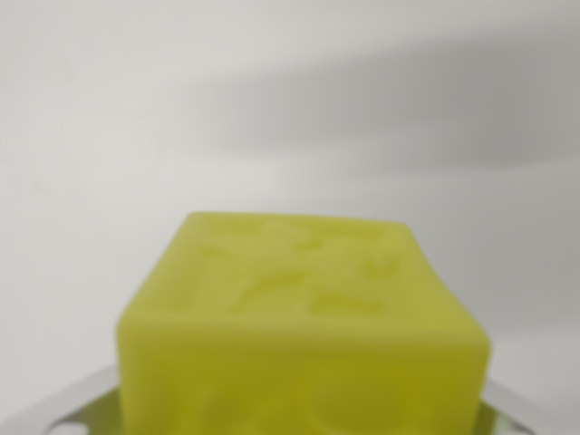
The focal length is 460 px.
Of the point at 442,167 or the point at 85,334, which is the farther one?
the point at 85,334

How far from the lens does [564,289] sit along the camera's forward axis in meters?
0.315

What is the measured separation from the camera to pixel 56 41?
27.1 cm

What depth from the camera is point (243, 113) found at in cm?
28.2

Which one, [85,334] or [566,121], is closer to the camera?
[566,121]

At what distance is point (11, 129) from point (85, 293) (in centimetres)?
11.6

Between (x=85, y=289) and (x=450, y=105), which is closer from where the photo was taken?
(x=450, y=105)

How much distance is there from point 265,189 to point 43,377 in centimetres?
22.0

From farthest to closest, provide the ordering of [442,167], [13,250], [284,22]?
[13,250]
[442,167]
[284,22]

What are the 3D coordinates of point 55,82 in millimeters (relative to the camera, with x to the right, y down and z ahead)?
(-145, -82, 278)

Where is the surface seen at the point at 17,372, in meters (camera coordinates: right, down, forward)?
(-0.206, 0.113, 0.340)

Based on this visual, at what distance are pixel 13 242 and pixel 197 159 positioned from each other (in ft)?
0.456

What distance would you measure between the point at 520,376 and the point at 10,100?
390 millimetres

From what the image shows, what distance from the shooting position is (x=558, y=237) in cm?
30.4

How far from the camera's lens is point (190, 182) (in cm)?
29.6

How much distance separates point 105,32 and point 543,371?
0.369 m

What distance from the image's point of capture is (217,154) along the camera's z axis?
29.0 cm

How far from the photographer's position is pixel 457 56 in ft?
0.891

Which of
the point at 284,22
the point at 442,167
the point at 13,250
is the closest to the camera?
the point at 284,22

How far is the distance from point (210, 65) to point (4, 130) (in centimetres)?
13.6

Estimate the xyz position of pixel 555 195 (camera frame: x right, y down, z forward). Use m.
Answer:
(0.165, -0.015, 0.296)

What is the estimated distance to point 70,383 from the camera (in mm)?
342

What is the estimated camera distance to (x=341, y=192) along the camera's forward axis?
29.7cm
